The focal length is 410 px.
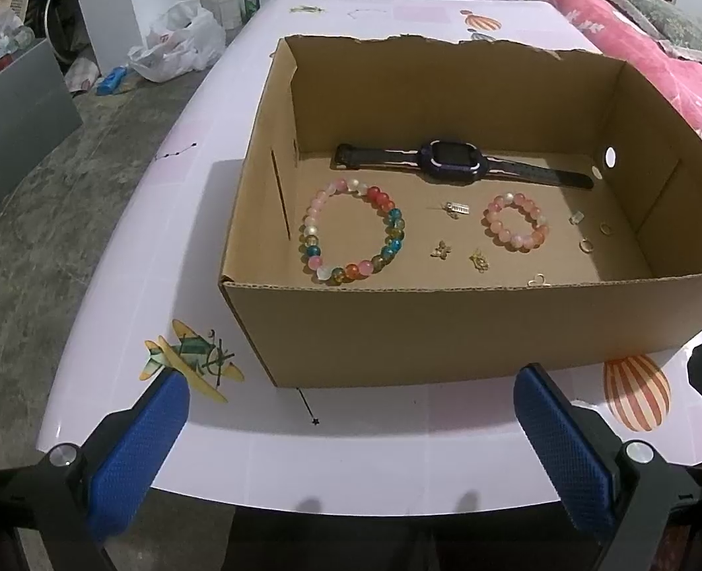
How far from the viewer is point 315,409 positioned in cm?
22.5

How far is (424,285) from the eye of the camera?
0.267 m

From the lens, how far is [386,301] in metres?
0.144

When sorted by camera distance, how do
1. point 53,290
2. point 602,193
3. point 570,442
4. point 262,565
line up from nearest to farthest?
point 570,442, point 262,565, point 602,193, point 53,290

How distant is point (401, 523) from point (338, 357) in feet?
0.341

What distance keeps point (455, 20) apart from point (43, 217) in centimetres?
121.2

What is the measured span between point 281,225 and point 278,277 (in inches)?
1.39

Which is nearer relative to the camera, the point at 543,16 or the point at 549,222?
the point at 549,222

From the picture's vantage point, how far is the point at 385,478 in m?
0.203

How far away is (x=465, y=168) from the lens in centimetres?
30.9

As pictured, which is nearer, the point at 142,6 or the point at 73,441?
the point at 73,441

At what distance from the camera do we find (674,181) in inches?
8.90

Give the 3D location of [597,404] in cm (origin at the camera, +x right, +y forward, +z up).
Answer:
(15.5, 21.6, -7.8)

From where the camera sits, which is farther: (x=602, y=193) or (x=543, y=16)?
(x=543, y=16)

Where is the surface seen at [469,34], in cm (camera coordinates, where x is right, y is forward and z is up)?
(18.0, 51.0, 37.7)

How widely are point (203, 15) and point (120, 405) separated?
1752 mm

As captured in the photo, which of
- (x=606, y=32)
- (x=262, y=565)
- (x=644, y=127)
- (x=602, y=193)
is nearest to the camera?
(x=262, y=565)

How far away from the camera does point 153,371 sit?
235mm

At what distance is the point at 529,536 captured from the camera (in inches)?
7.18

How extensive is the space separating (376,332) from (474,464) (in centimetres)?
10.7

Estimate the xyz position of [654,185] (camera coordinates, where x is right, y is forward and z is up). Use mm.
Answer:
(243, 251, 75)

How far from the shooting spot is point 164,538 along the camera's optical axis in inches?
22.81

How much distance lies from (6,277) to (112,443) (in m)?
1.217
